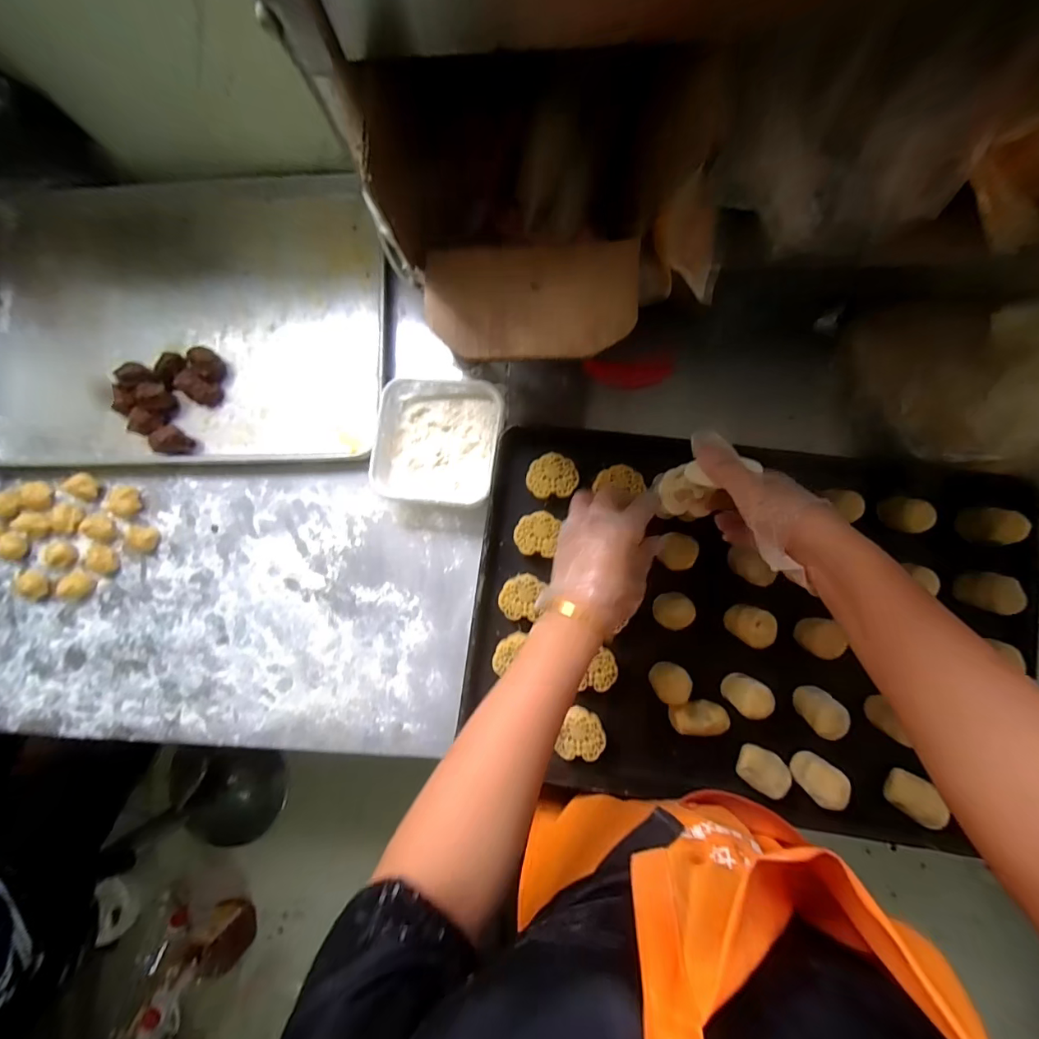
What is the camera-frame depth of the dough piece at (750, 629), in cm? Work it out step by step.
Edge pixels: (724, 626), (778, 626)
True size parallel to the image plane: about 6.0 cm
Apparent size = 778 - 724 = 54 px
Focal length: about 470 px
Depth = focal length * true size / apparent size = 470 * 6.0 / 54 = 52.2 cm
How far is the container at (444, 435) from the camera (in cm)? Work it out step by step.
Edge pixels: (374, 445), (497, 445)
True size parallel to the image plane: about 16.2 cm
Apparent size = 497 - 374 = 123 px
Depth = focal length * true size / apparent size = 470 * 16.2 / 123 = 61.9 cm
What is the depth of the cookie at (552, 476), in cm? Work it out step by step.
Edge pixels: (525, 476), (579, 476)
True size parallel to the image plane: about 6.3 cm
Apparent size = 579 - 525 = 54 px
Depth = focal length * true size / apparent size = 470 * 6.3 / 54 = 54.8 cm
